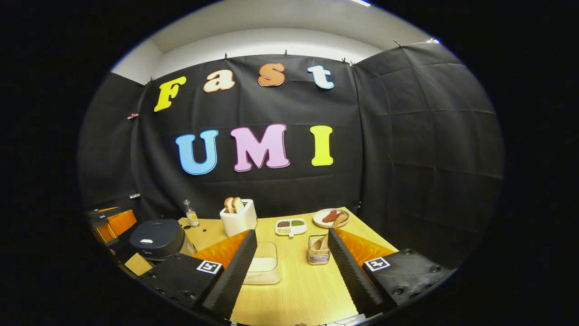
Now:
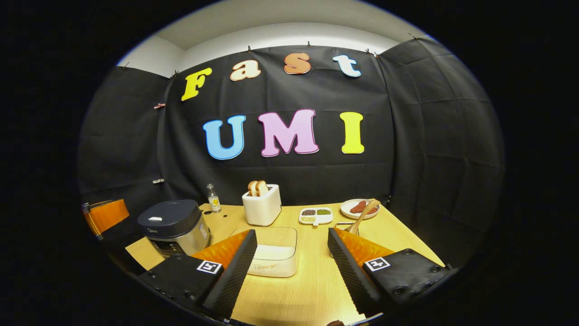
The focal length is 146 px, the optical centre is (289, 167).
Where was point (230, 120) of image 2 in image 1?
[202, 135]
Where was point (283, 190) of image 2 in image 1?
[257, 203]
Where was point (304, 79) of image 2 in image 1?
[277, 91]
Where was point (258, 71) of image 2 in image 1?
[231, 83]
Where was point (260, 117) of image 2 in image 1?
[232, 132]
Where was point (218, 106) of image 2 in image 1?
[191, 119]
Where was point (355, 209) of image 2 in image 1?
[327, 219]
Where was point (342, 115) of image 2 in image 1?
[312, 128]
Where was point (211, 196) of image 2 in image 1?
[188, 211]
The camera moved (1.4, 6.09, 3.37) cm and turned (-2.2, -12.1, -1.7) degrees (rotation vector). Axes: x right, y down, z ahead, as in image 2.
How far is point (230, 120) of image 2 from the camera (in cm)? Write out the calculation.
Same point in image 1: (202, 135)
Lens distortion: too large to triangulate
Estimated depth ≈ 84.4 cm
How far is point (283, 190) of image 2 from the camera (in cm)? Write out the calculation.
Same point in image 1: (257, 203)
Lens distortion: too large to triangulate
Estimated depth ≈ 92.2 cm
